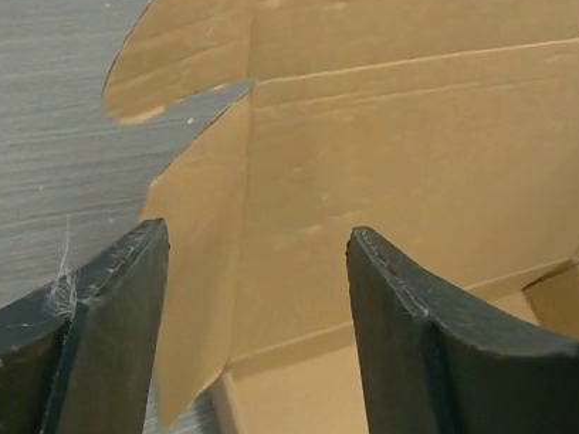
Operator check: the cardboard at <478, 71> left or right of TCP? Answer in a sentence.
For alignment with the cardboard at <478, 71>, the direction of travel is right.
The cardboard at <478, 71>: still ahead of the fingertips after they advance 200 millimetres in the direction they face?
no
